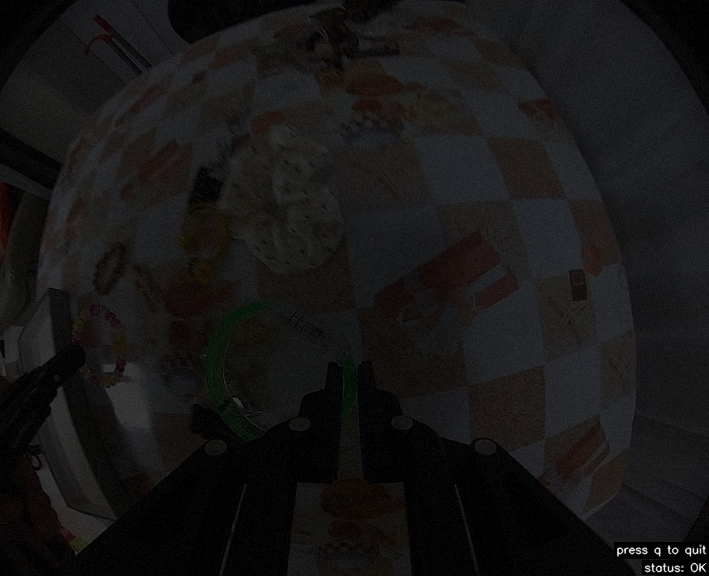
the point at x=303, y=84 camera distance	20.2 cm
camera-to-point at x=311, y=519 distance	16.7 cm
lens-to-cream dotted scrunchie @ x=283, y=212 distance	17.0 cm
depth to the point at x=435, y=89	19.0 cm
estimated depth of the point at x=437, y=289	17.6 cm
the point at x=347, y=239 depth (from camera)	18.4 cm
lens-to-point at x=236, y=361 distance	18.4 cm
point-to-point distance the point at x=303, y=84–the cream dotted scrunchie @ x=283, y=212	15.8 cm
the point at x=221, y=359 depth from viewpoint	13.2 cm
